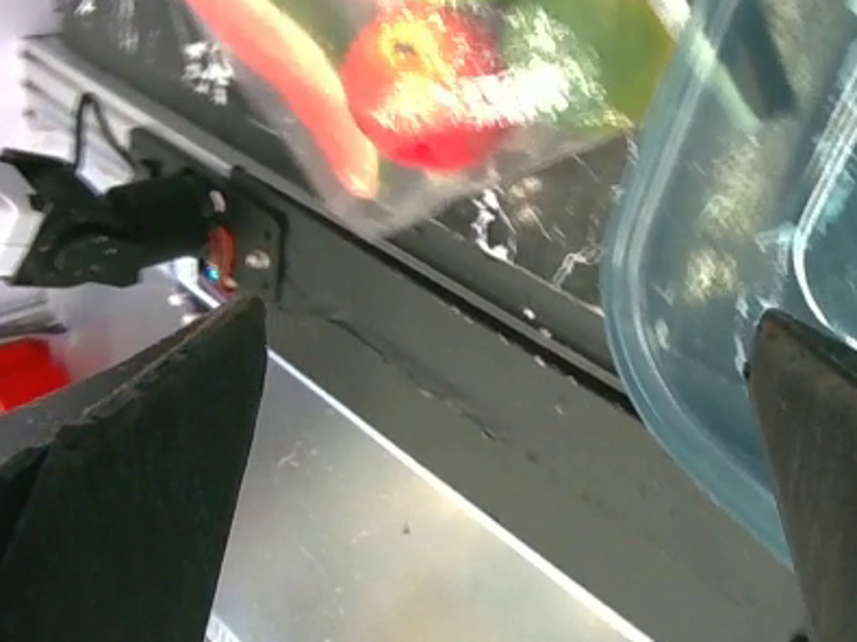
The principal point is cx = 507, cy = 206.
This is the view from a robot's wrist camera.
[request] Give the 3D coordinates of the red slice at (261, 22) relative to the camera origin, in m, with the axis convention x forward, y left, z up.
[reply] (0.397, 0.115, 0.086)
